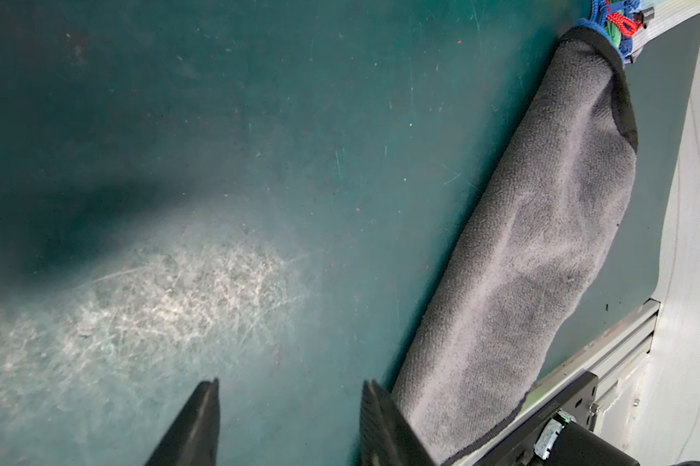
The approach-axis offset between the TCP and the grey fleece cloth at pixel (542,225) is 16 cm.
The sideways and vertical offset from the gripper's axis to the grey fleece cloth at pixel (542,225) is 17 cm to the right and 4 cm down.
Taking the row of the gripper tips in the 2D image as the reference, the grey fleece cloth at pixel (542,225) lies above it.
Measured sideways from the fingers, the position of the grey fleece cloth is 17 cm to the right.
